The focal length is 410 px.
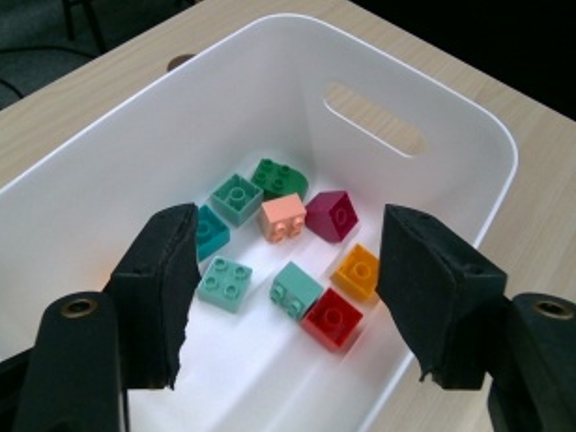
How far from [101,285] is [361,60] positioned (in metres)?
0.24

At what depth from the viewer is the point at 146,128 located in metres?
0.24

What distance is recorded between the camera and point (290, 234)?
0.34 m

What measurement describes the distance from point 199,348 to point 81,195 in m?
0.14

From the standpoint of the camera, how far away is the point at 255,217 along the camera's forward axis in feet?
1.15

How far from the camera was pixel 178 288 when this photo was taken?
3.28 inches

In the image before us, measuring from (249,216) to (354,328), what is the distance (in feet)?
0.41

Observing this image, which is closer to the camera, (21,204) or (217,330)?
(21,204)

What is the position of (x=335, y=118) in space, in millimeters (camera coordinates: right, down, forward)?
(36, -74, 314)

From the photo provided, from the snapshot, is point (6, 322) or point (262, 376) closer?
point (6, 322)

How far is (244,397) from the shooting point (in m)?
0.28

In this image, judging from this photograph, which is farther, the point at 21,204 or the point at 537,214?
the point at 537,214

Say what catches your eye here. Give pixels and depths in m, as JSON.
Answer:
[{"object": "pink brick", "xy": [283, 217], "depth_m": 0.316}, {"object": "yellow-orange brick", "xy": [358, 270], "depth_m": 0.315}, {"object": "magenta brick", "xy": [333, 216], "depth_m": 0.330}, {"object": "red brick", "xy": [333, 320], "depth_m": 0.296}]

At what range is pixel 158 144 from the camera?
254 mm

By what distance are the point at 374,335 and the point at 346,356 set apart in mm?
27

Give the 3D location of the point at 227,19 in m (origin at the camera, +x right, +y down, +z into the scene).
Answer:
(-0.077, -0.246, 0.503)

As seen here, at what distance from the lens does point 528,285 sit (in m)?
0.36

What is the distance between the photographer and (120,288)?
0.232 ft
